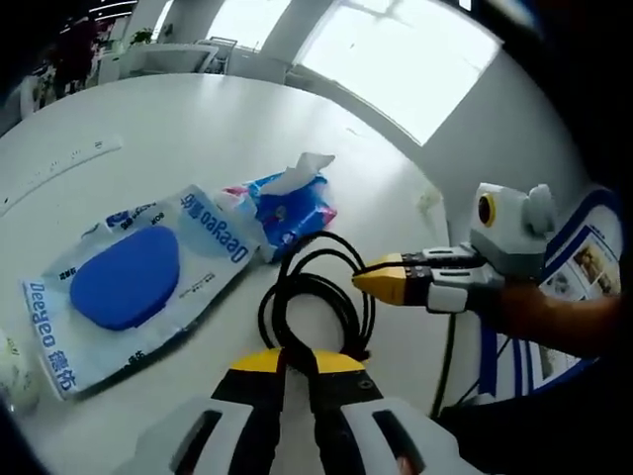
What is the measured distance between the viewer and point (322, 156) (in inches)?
8.82

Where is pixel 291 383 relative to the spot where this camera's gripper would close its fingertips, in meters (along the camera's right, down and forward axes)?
(-0.010, 0.060, 0.027)

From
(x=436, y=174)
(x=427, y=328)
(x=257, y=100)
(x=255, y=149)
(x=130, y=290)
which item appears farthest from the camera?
(x=436, y=174)

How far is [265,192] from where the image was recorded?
0.641ft

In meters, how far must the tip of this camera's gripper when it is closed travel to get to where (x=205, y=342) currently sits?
0.081

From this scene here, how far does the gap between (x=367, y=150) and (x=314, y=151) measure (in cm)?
30.6

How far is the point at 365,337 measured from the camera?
0.667 ft

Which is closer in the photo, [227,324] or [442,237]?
[227,324]

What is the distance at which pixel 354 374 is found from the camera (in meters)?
0.077

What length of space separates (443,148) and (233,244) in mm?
2076

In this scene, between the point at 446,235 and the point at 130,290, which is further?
the point at 446,235

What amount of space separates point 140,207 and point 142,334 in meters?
0.123

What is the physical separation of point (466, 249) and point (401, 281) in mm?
107

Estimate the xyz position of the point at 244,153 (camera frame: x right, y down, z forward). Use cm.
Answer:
(-9.8, -15.6, 30.2)

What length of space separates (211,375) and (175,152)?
287 millimetres

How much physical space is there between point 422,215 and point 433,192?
0.556ft

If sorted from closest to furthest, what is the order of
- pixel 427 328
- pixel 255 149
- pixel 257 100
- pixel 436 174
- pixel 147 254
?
pixel 147 254 → pixel 427 328 → pixel 255 149 → pixel 257 100 → pixel 436 174

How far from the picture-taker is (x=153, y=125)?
9.90 inches

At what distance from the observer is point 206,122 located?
1.038 feet

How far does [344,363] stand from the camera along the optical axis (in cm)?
8.5

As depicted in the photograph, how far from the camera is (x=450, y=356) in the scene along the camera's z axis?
1209mm

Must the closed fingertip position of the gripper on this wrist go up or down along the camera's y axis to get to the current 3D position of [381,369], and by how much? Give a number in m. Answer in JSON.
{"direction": "down", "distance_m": 0.079}

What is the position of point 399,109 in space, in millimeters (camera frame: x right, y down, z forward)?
(924, -1408, 1584)

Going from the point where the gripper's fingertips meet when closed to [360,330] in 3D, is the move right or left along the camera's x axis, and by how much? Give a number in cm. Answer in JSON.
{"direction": "right", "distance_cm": 6.1}

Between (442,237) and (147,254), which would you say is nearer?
(147,254)

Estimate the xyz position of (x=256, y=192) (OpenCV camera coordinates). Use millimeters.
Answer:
(-49, -58, 200)

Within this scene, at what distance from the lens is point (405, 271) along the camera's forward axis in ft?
0.507
